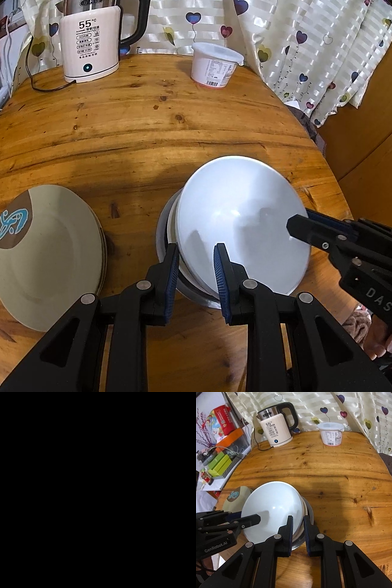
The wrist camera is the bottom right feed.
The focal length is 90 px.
camera to the white bowl at <273, 509> distance pls
178 mm
Let me know the depth of the surface at <364, 468>.
233 mm
Is it more than 70 mm from the camera to the surface at <286, 497>? Return a boolean.
True
camera to the surface at <359, 537> distance pls
139 mm
Guess how far the surface at <258, 471> is from the lens.
382 mm
Measure how far the surface at <364, 468> and the white bowl at <273, 509> are from each other.
300 mm
Find the depth of the surface at <365, 450>.
280 mm
